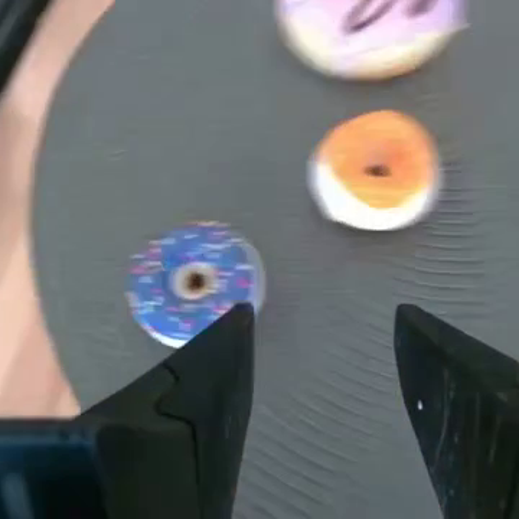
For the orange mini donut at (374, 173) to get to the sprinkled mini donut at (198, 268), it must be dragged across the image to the left.
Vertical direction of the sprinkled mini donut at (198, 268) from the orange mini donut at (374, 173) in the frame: down
